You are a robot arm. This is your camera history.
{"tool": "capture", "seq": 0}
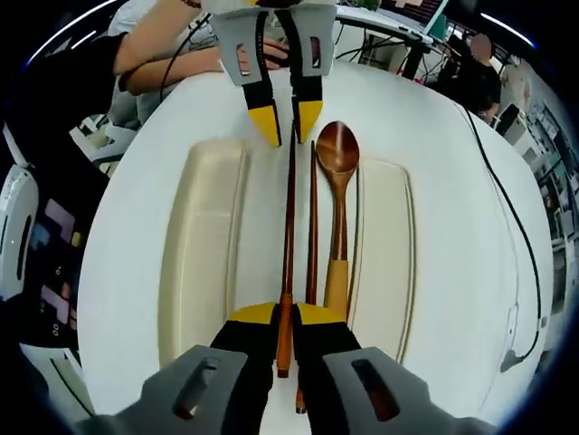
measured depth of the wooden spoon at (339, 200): 5.6 inches
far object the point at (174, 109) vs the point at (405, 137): the point at (174, 109)
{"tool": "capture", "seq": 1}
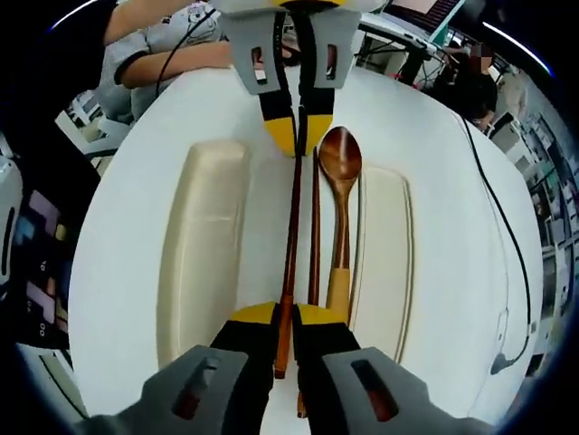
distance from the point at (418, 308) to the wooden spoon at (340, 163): 5.6 inches
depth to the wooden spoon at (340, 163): 6.0 inches
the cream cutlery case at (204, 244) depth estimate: 5.1 inches
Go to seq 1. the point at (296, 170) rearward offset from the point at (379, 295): 1.2 inches
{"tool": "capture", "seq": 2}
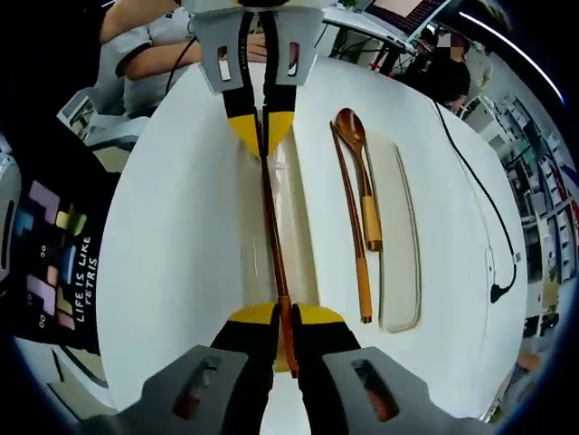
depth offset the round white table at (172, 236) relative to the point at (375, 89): -5.5 inches
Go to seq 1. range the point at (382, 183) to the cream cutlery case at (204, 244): 6.3 inches
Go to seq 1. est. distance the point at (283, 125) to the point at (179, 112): 6.3 inches
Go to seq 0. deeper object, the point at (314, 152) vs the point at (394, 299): the point at (314, 152)
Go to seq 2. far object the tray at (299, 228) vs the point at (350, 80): the point at (350, 80)
